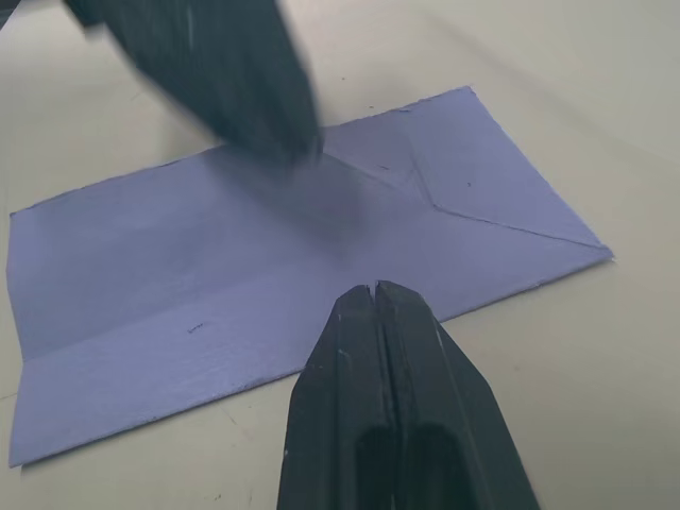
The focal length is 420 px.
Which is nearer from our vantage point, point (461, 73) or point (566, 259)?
point (566, 259)

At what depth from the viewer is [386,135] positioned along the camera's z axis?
13.7 centimetres

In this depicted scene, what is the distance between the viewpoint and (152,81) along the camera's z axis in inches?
3.64

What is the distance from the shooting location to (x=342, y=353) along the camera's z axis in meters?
0.067

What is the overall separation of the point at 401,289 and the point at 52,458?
0.085 metres

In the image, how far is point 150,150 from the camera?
0.143 m

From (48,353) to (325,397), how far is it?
0.085m

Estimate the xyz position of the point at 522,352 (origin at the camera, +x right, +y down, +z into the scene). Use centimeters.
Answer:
(4.1, 2.3, 9.4)

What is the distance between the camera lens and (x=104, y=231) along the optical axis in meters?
0.123

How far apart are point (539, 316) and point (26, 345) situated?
130mm

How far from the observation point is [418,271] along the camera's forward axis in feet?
0.347

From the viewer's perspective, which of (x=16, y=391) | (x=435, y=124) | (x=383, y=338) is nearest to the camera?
(x=383, y=338)

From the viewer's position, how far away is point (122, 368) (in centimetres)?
10.0

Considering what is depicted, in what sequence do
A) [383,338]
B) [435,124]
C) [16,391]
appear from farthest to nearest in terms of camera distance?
[435,124], [16,391], [383,338]

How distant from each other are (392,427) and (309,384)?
0.015 metres

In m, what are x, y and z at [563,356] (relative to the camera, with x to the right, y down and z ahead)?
(0.050, 0.024, 0.093)

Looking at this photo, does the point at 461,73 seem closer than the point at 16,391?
No

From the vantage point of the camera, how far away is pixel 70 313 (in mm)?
108

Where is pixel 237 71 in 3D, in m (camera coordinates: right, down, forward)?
(-0.022, -0.037, 0.086)

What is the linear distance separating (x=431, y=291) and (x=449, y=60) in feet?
0.370

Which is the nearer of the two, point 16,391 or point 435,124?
point 16,391

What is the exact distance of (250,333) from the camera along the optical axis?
0.099m
